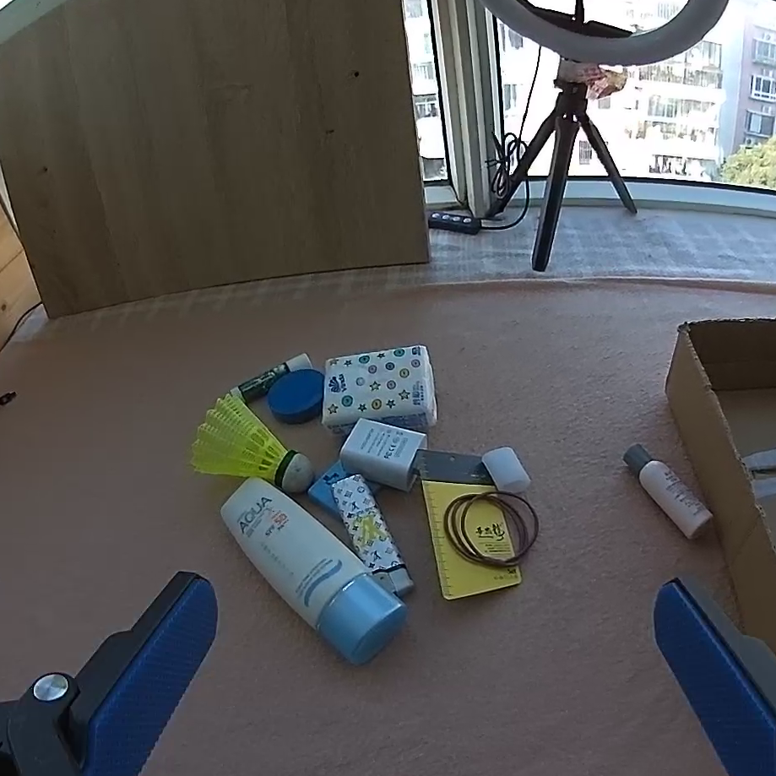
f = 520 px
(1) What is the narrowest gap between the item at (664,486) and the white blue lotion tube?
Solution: 16 centimetres.
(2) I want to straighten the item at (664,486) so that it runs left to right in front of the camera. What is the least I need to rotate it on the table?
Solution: 68 degrees.
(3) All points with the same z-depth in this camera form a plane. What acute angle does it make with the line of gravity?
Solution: 43 degrees.
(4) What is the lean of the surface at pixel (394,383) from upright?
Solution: 74 degrees.
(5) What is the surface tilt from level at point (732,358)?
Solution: 81 degrees.
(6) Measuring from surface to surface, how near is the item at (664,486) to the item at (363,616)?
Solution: 16 centimetres.
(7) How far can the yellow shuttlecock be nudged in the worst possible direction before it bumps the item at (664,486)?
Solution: 20 centimetres.
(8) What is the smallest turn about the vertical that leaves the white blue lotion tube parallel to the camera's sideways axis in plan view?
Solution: 46 degrees.
